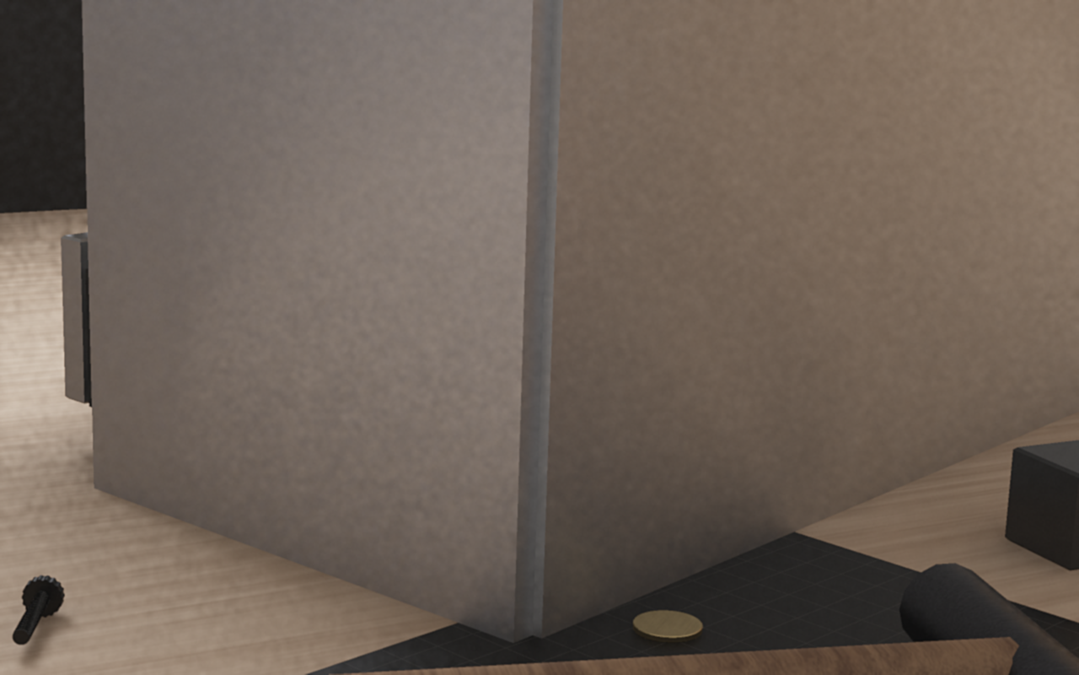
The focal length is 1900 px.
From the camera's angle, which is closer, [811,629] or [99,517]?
[811,629]

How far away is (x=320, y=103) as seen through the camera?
0.567m

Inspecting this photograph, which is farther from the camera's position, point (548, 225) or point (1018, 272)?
point (1018, 272)

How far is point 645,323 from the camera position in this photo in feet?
1.855

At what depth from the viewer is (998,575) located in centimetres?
61.8

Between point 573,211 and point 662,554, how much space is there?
0.125 m

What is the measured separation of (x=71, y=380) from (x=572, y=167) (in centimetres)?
27.4

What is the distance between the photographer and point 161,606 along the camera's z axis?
570 mm

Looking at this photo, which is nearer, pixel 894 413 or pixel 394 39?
pixel 394 39

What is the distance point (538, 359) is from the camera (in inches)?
21.08

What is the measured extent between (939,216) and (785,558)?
0.149 metres

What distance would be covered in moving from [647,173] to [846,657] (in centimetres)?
15.4

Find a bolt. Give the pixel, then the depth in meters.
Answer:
(38,605), 0.546 meters

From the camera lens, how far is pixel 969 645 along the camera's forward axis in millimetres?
493

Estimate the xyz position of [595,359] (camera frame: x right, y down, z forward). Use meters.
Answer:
(0.016, 0.006, 0.550)

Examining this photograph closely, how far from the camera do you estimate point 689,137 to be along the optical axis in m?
0.566

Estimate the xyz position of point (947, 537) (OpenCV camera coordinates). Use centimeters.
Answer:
(14.0, 6.9, 65.4)

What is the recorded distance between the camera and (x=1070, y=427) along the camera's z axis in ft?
2.606
